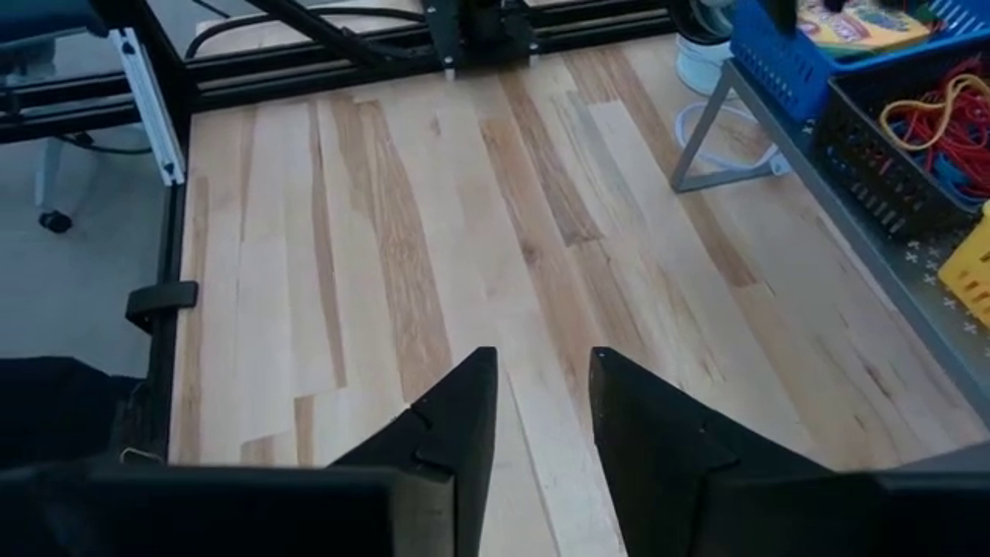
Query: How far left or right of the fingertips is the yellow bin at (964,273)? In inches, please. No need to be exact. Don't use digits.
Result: Right: ten inches.
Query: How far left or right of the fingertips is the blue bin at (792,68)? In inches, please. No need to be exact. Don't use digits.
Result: Right: seven inches.
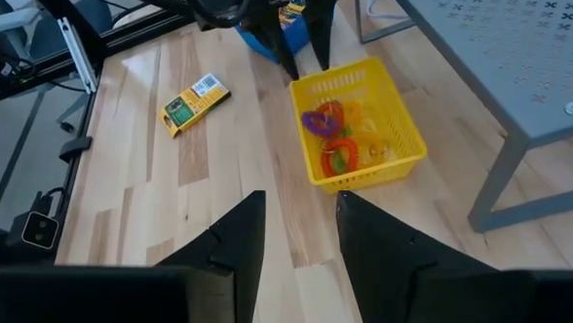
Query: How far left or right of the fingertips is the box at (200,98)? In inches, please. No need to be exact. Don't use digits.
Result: Left: five inches.
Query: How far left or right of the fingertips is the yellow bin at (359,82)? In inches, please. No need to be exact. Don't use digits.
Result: Right: four inches.
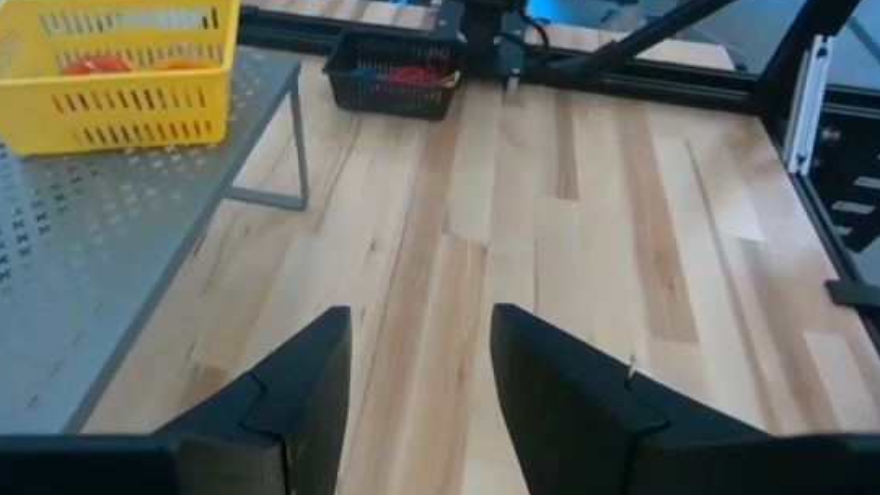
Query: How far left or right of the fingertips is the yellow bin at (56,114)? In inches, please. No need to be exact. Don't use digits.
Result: Left: eight inches.
